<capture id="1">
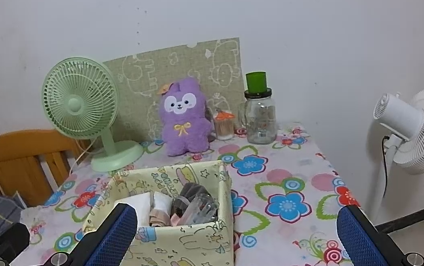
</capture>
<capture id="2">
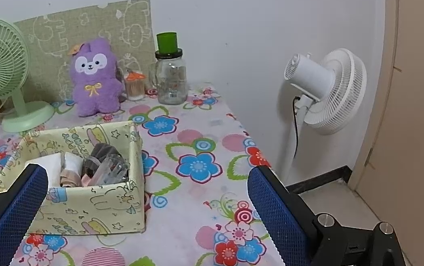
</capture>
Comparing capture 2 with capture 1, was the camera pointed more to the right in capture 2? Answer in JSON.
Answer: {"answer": "yes"}
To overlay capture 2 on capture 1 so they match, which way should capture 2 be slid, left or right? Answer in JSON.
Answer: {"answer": "right"}
